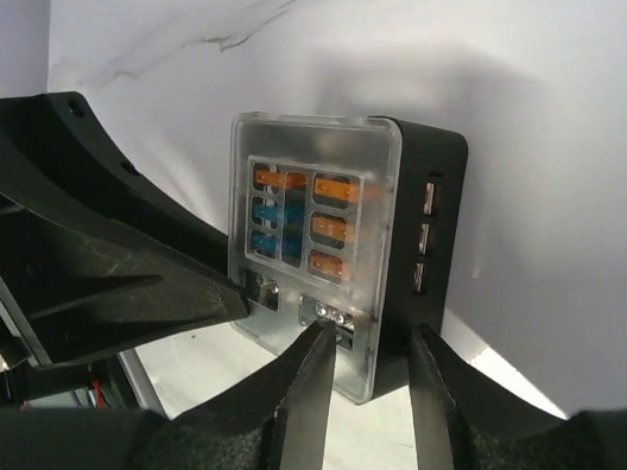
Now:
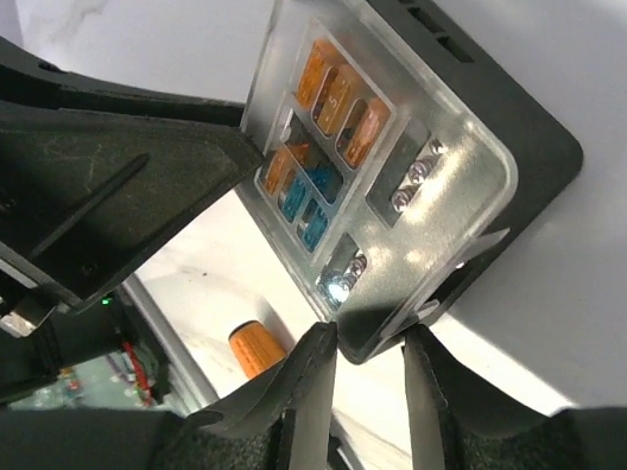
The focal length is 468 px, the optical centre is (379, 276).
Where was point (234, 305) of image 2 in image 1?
[217, 372]
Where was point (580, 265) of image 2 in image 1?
hidden
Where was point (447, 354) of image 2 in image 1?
on the gripper
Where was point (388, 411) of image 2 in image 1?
out of view
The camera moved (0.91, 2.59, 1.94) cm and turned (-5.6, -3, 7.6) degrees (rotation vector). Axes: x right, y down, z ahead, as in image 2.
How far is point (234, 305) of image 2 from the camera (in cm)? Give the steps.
Match in image 1: (217, 372)
Lens distortion: small
Corrected for the turn = (217, 372) rotated by (5.6, 3, -7.6) degrees = (257, 342)
Parallax in y = 342 − 305 = 37 px
Pixels from centre = 342 − 276 = 66 px
Depth = (focal length × move down − pixels from centre × move ahead) / parallax = (468 × 2.59 − 66 × 1.94) / 37 = (1212.12 − 128.04) / 37 = 1084.08 / 37 = 29.3 cm
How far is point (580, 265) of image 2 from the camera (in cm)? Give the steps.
Match in image 1: hidden, so can't triangulate
Depth ≈ 12.2 cm
